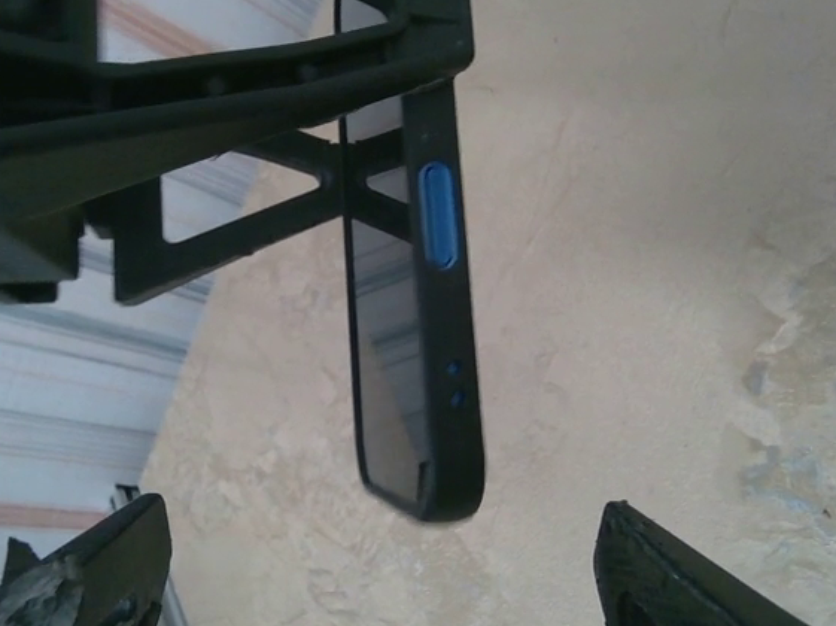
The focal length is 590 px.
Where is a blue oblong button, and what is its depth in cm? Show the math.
Location: (437, 181)
Edge pixels: (435, 162), (443, 268)
Size in pixels = sqrt((443 - 435)^2 + (268 - 162)^2) = 106 px
True size: about 1.8 cm
Depth = focal length * true size / size in pixels = 590 * 1.8 / 106 = 10.0 cm
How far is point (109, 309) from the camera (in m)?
0.615
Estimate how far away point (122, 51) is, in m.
0.544
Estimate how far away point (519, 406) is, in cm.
25.8
